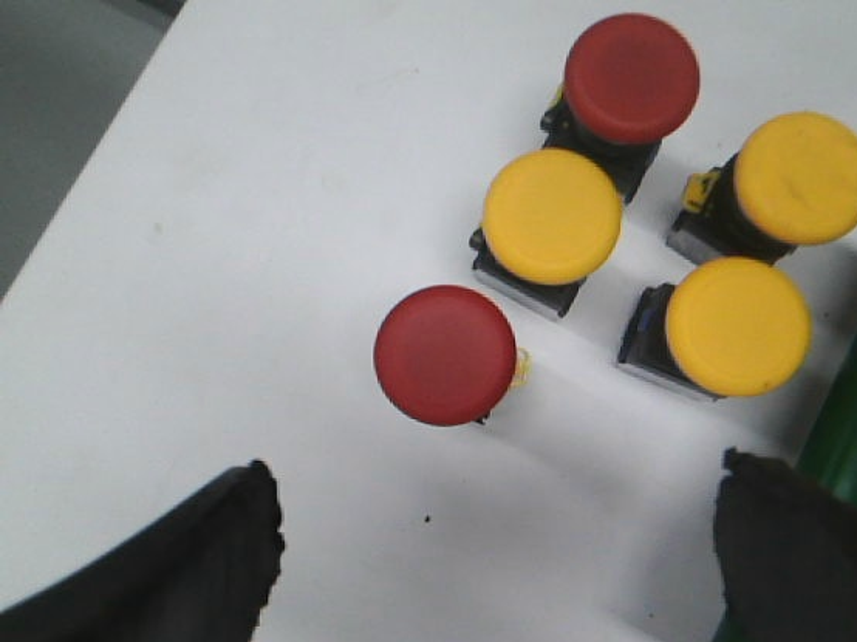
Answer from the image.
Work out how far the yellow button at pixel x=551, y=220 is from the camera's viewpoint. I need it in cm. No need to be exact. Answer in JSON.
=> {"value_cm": 21}
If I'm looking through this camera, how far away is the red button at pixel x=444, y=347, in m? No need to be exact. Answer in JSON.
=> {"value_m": 0.20}
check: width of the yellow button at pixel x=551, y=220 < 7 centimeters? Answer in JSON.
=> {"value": true}
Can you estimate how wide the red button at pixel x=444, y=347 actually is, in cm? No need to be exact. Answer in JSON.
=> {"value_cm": 4}
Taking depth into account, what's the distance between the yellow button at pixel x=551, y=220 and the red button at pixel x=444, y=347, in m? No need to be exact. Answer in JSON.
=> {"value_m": 0.05}
